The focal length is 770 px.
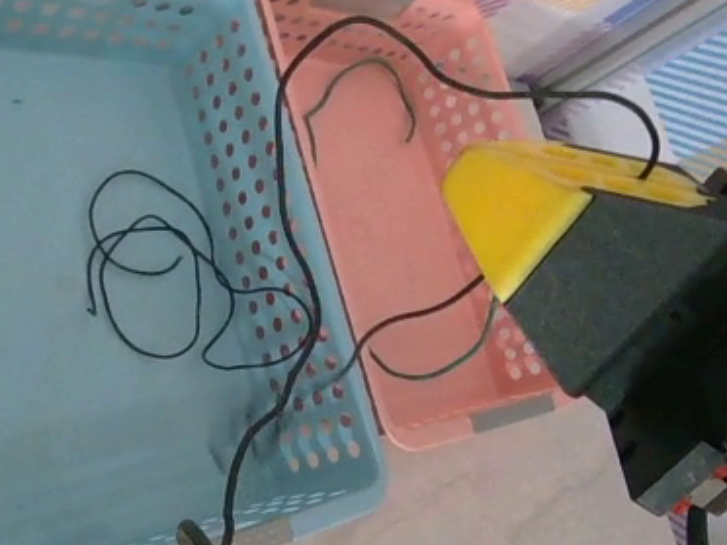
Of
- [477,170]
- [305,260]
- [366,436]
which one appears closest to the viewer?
[477,170]

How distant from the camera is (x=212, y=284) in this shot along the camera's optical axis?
43.5cm

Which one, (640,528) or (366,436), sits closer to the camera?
(366,436)

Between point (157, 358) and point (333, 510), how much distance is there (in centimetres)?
12.6

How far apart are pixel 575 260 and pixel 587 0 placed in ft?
1.803

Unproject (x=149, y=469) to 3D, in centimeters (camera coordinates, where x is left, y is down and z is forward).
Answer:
(10.7, 9.9, 37.2)

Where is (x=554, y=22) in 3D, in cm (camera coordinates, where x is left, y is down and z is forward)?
(-16.4, -21.7, 70.1)

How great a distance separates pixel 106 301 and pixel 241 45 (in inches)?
6.19

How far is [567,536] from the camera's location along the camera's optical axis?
575 millimetres

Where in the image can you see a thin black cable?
(309, 325)

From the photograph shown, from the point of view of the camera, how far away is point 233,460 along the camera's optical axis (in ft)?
1.331

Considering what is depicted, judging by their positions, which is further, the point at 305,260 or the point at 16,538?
the point at 305,260

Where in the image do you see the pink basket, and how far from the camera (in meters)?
[341,6], 0.516 meters

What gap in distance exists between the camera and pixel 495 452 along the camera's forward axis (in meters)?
0.553

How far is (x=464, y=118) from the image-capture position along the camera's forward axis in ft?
1.925

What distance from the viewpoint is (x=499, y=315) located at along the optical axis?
572 millimetres

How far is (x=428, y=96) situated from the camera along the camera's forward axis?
0.609 m

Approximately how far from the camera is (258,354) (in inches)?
16.77

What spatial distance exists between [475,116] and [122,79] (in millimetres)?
262
